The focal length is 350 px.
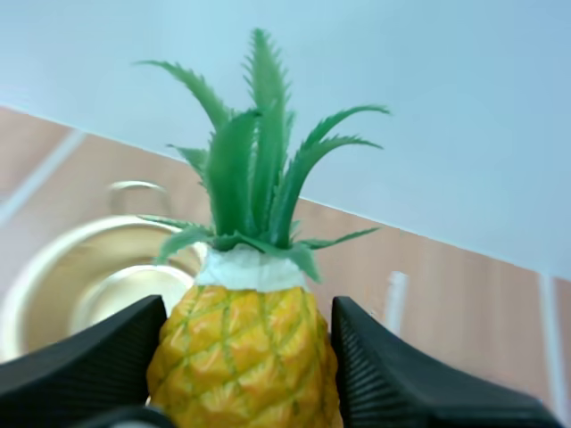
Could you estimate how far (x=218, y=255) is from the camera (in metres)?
0.105

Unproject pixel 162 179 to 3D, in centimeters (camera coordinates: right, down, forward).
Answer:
(-16.1, -4.8, 44.0)

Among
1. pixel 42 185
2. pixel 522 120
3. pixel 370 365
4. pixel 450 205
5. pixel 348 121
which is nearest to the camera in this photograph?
pixel 370 365

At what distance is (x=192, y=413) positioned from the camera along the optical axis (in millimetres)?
86

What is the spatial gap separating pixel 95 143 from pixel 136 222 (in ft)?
0.713

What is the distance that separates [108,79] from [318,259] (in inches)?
12.00

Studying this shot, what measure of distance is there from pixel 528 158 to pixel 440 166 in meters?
0.069

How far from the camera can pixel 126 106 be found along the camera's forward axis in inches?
15.88

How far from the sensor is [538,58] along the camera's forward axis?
0.740ft

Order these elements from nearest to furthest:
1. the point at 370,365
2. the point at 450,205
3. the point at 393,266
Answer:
1. the point at 370,365
2. the point at 450,205
3. the point at 393,266

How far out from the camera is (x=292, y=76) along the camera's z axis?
29.8cm

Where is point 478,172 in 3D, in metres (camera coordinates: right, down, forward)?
(0.173, -0.041, 0.315)

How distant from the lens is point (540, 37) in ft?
0.707

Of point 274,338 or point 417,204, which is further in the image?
point 417,204

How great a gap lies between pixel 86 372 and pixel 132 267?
0.268 m

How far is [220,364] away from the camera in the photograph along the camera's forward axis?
0.086m

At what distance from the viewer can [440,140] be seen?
30.1 cm

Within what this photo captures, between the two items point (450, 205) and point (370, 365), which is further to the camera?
point (450, 205)

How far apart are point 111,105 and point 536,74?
425 mm

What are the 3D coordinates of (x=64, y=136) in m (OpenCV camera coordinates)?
(-0.307, -0.110, 0.468)

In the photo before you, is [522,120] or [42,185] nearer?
[522,120]

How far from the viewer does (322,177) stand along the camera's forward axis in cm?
39.2

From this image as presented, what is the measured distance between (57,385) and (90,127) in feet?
1.581
